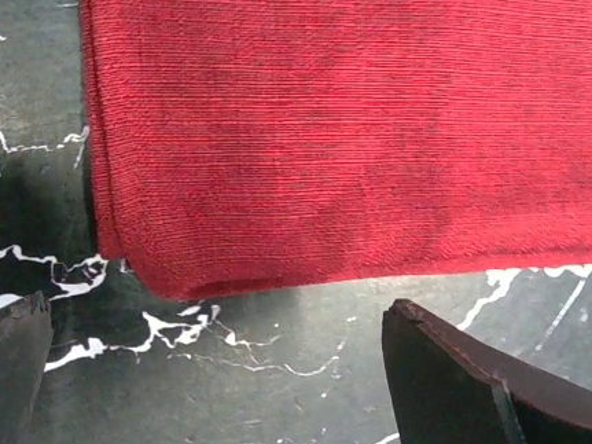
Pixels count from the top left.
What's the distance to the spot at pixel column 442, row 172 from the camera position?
roughly 18.3 centimeters
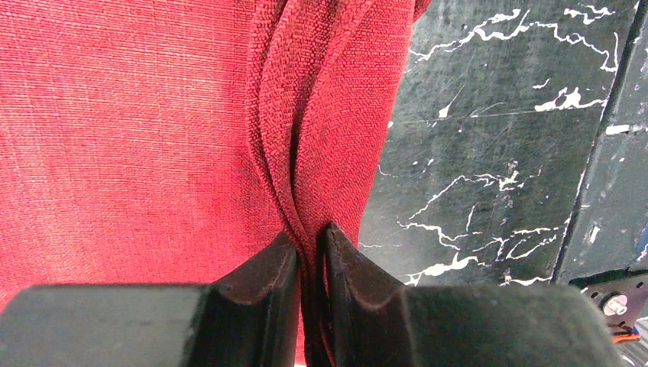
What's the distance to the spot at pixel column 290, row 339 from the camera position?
roughly 9.5 centimeters
